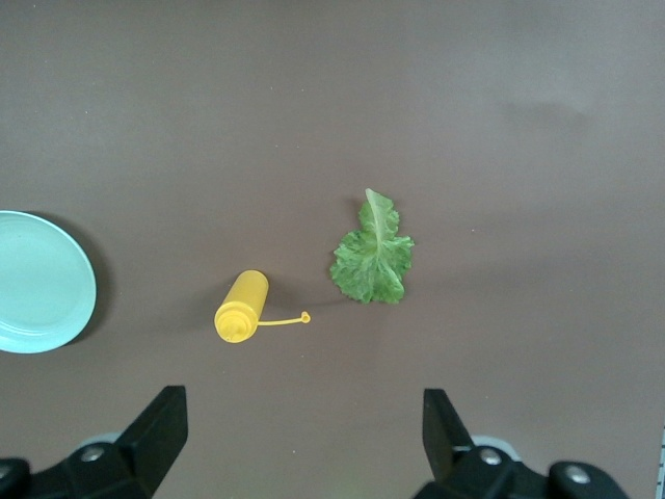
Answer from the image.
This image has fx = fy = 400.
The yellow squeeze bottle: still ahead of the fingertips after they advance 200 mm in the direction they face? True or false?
true
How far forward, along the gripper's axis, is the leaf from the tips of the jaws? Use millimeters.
409
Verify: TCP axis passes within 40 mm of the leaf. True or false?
false
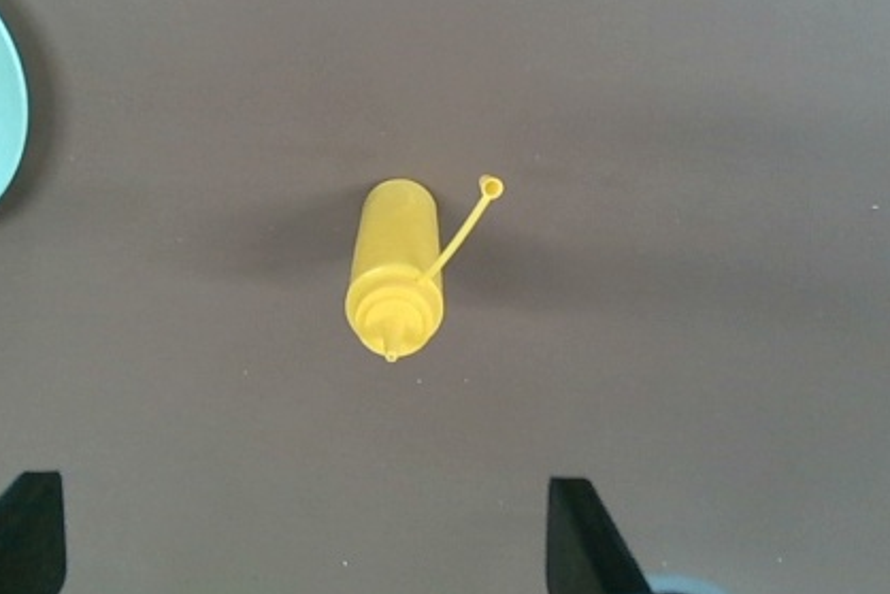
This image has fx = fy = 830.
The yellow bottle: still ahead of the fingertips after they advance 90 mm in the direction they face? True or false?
true
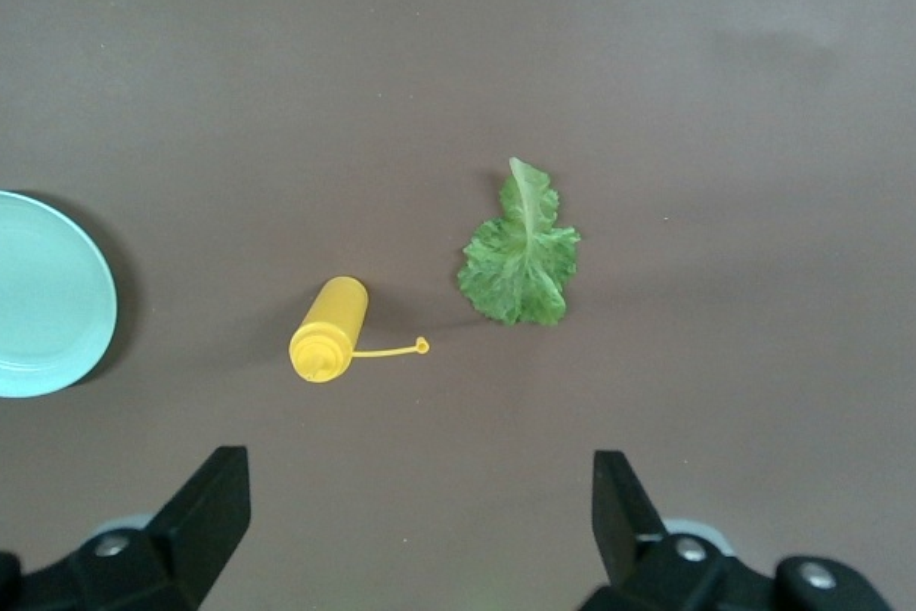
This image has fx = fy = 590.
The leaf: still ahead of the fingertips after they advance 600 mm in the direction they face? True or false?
false
